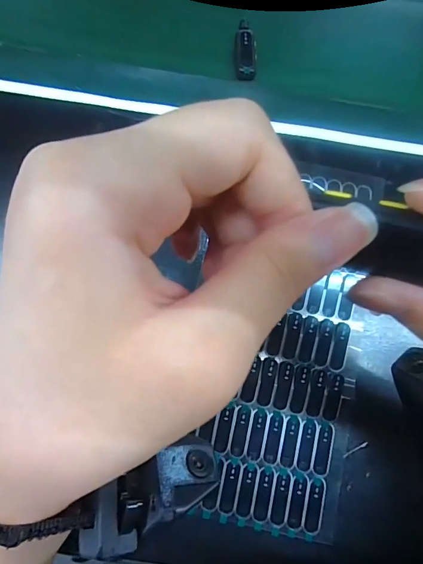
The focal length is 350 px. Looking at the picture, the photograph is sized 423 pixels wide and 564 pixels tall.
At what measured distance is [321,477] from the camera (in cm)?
27.4

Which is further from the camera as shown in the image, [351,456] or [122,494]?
[351,456]

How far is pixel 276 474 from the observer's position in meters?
0.274

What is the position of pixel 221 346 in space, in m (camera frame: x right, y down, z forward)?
(0.002, 0.012, 0.064)

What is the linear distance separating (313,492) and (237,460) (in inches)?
2.46

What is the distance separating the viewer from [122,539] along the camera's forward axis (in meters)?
0.125

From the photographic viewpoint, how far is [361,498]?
0.279 m

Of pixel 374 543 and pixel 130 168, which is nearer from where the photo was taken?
pixel 130 168

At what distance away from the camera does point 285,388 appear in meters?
0.280

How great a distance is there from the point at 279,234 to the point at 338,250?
1.5 centimetres

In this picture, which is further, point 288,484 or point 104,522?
point 288,484

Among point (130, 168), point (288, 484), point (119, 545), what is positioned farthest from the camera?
point (288, 484)

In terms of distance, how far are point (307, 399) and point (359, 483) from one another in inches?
2.98

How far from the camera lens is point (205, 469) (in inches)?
5.44

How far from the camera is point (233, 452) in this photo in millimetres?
275

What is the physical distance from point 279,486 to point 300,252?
25.6 cm

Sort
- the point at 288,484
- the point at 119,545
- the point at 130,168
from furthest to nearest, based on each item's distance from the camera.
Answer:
the point at 288,484, the point at 119,545, the point at 130,168

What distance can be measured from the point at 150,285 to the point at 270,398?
238 mm

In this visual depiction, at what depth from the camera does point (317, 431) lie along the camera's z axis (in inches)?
10.95

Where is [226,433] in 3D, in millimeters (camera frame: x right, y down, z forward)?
(11, 118, 277)

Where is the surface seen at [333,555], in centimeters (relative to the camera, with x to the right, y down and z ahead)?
(9.4, 21.0, 27.3)

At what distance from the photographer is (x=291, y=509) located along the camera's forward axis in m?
0.270

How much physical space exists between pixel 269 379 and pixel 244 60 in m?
0.288
